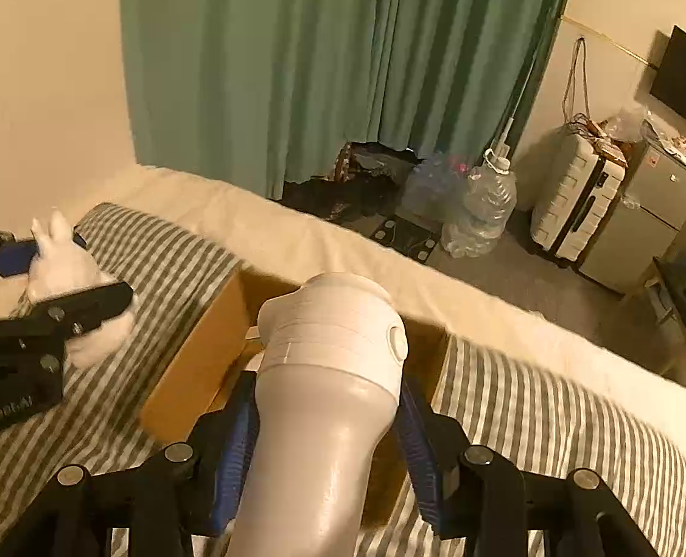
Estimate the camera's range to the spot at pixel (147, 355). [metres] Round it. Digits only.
0.4
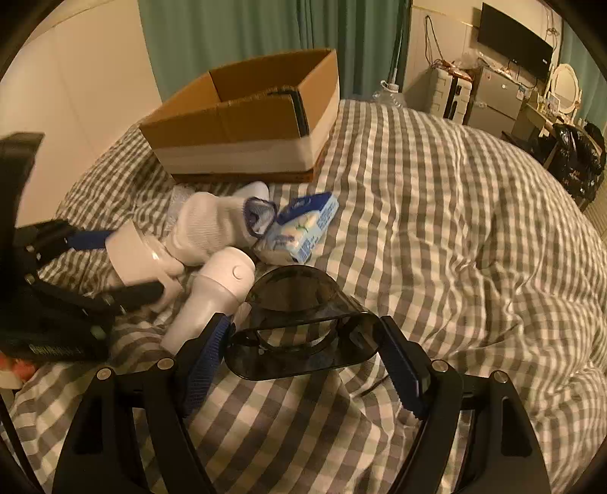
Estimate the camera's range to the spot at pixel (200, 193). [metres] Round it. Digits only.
0.2
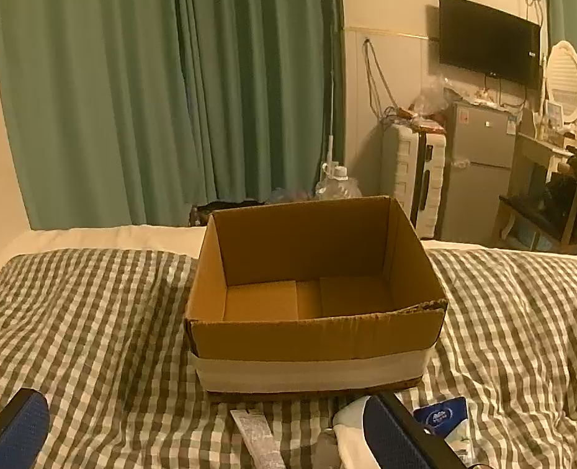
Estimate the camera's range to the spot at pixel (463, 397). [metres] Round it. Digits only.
0.3
